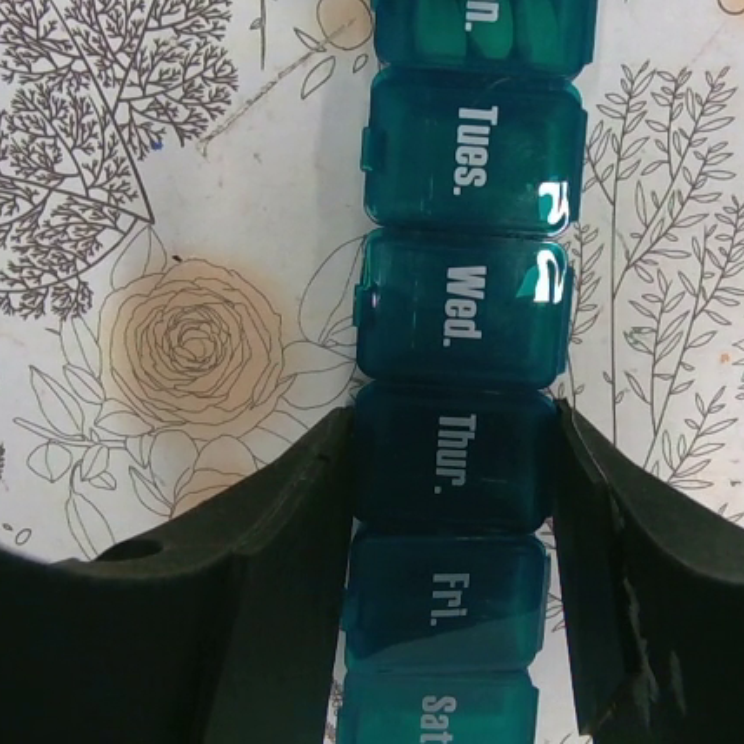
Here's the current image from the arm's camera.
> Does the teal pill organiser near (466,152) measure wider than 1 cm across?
Yes
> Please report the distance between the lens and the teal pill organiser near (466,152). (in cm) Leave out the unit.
12.3
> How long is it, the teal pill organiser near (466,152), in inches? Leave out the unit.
1.6
